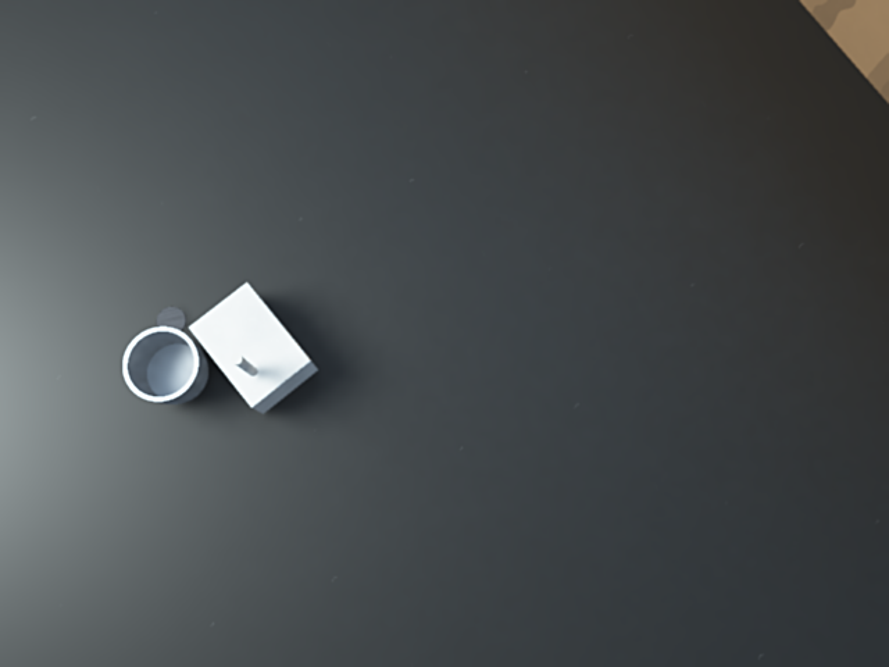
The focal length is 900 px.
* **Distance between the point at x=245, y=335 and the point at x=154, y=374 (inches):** 4
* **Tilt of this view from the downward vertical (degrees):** 12
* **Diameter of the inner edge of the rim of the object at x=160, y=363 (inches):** 2
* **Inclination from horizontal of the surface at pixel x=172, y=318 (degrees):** 0
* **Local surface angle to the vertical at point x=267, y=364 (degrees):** 90
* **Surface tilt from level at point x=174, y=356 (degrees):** 0
